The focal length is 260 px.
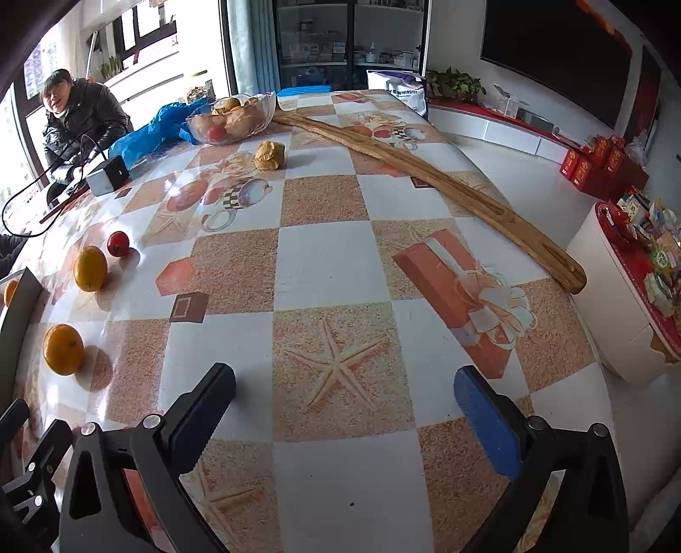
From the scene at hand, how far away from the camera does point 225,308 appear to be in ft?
0.440

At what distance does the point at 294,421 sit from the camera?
10.2cm

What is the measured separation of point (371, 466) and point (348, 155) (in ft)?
0.837

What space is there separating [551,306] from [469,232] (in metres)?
0.078

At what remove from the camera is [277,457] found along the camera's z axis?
0.301 ft

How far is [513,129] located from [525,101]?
39.9 centimetres

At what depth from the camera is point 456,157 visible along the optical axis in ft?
0.777

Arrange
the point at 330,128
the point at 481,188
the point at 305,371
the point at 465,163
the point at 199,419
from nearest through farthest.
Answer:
the point at 199,419, the point at 305,371, the point at 481,188, the point at 465,163, the point at 330,128

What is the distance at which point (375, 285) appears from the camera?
5.68 inches

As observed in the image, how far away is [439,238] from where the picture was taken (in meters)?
0.166

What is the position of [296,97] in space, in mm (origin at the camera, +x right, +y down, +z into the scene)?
(-93, -378, 408)

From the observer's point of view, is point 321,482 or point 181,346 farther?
point 181,346

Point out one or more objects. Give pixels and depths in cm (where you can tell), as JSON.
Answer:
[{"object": "glass bowl", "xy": [232, 115]}, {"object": "tan lumpy fruit", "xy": [269, 155], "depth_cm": 20.5}]

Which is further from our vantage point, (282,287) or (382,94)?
(382,94)

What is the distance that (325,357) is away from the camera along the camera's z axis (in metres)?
0.120

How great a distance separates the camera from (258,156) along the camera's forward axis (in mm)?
207

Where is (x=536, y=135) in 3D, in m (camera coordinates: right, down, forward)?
(1.529, -1.229, 1.387)

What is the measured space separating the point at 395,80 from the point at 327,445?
1.646 metres
